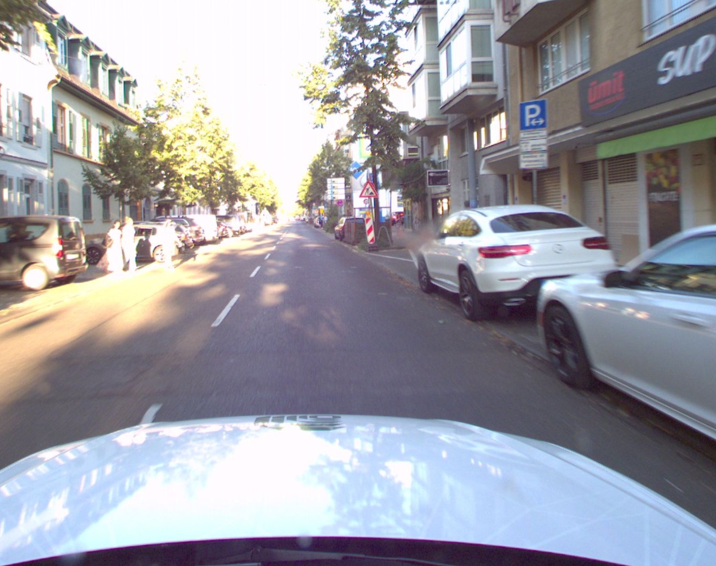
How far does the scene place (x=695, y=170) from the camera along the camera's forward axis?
10.8 metres

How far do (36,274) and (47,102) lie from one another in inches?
647

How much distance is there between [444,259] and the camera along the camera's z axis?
924cm

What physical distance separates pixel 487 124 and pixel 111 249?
15.8m

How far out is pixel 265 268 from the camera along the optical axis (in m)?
15.7

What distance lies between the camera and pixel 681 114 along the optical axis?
950 centimetres

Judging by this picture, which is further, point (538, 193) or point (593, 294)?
point (538, 193)

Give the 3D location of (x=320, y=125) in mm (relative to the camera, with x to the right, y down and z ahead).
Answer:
(-1729, -6820, 22665)

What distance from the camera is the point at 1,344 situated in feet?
22.4

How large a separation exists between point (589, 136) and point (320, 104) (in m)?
13.7

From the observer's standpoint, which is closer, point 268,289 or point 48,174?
point 268,289

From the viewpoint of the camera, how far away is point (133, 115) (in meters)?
33.0

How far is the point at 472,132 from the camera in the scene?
23380 mm

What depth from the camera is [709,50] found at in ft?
27.4

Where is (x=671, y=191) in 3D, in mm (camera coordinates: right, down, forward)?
(6170, -1881, 11454)

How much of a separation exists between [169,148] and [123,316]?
2621cm

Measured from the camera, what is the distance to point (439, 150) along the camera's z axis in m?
28.7

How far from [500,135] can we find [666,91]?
12234 mm

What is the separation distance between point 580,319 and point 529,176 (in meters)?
14.6

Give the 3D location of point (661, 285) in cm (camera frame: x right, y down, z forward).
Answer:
(200, -1, 391)

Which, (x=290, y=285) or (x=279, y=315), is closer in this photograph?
(x=279, y=315)

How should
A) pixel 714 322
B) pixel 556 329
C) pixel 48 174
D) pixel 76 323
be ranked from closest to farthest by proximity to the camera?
pixel 714 322
pixel 556 329
pixel 76 323
pixel 48 174

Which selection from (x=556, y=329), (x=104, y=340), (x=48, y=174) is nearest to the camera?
(x=556, y=329)
